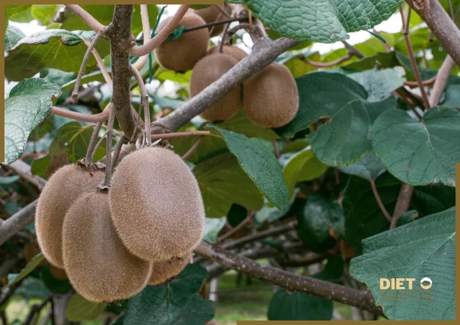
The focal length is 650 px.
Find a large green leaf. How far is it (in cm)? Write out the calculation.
Location: (340, 114)
Opposite edges: (305, 75), (364, 154)
Size in pixels = sqrt((364 - 305)**2 + (154 - 75)**2) = 99 px
True size ~ 8.3 cm
Depth = focal length * true size / size in pixels = 650 * 8.3 / 99 = 54.5 cm
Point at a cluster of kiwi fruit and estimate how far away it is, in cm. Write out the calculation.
Location: (121, 223)
Opposite edges: (42, 250), (201, 196)
Size in pixels = sqrt((201 - 42)**2 + (250 - 196)**2) = 168 px
True size ~ 9.7 cm
Depth = focal length * true size / size in pixels = 650 * 9.7 / 168 = 37.5 cm
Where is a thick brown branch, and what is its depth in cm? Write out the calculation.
Location: (291, 279)
Opposite edges: (195, 250), (381, 309)
Size in pixels = sqrt((381 - 195)**2 + (309 - 250)**2) = 195 px
True size ~ 15.8 cm
Depth = focal length * true size / size in pixels = 650 * 15.8 / 195 = 52.7 cm
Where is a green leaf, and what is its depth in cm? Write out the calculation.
Location: (413, 263)
Opposite edges: (383, 311), (452, 208)
Size in pixels = sqrt((452 - 383)**2 + (311 - 208)**2) = 124 px
True size ~ 8.4 cm
Depth = focal length * true size / size in pixels = 650 * 8.4 / 124 = 44.0 cm
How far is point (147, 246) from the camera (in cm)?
36.6
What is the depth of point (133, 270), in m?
0.382
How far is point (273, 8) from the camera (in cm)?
34.8
